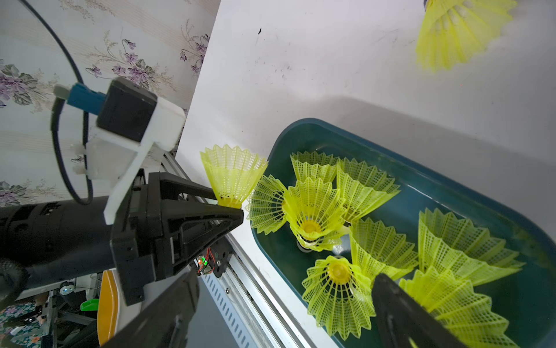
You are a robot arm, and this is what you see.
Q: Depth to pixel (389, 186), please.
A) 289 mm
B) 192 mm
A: B) 192 mm
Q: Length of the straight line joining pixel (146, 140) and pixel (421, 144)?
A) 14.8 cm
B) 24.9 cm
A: B) 24.9 cm
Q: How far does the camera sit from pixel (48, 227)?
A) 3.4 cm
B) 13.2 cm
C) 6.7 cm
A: B) 13.2 cm
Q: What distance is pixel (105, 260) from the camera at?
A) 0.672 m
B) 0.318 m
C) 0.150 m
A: C) 0.150 m
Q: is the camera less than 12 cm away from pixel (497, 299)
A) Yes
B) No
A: B) No
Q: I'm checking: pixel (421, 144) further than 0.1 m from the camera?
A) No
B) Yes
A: B) Yes
